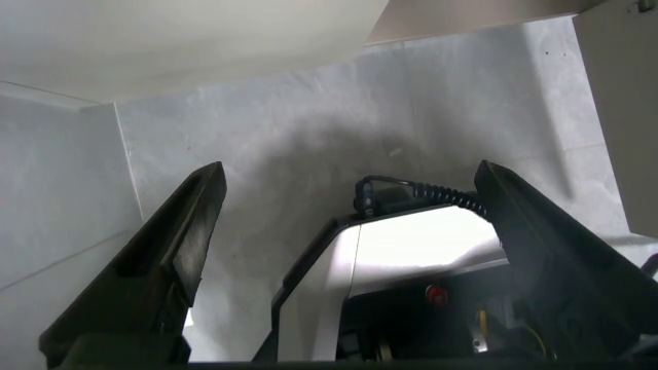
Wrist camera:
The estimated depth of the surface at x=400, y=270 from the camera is 44.9 cm.
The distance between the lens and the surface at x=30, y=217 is 39.6 cm.
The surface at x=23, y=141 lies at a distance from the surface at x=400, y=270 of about 49.3 cm.
